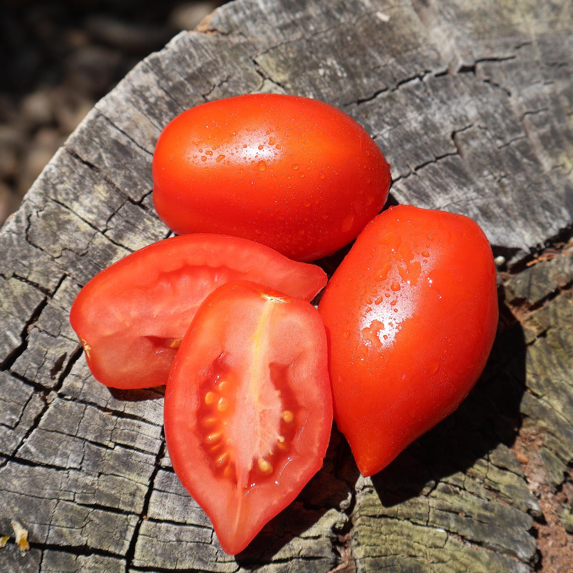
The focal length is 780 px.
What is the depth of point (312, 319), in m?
0.21
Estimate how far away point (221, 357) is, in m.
0.21
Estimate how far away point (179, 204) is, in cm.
22.3
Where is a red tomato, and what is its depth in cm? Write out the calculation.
Position in the image: (249, 407)
Edge pixels: (233, 552), (261, 286)
Span in the image = sqrt((261 - 233)^2 + (552 - 286)^2) = 267 px
Actual span: about 7.3 cm
Distance from the camera = focal length * actual span / span in the image = 780 * 7.3 / 267 = 21.3 cm
